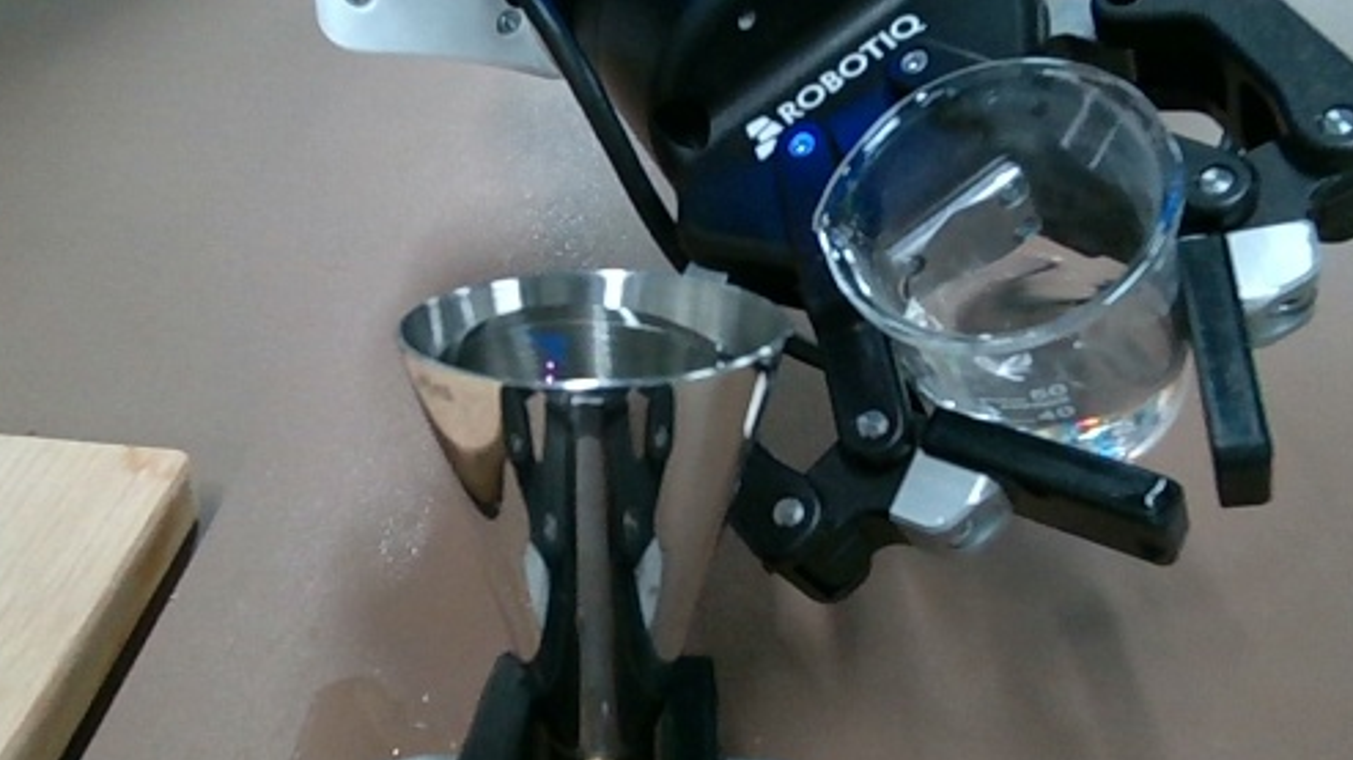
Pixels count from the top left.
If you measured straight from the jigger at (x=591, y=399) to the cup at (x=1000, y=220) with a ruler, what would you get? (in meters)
0.112 meters.
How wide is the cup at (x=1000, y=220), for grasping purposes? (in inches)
2.1 inches.
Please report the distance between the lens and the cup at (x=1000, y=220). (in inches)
7.5 inches.
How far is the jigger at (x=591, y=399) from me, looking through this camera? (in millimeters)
106 millimeters.
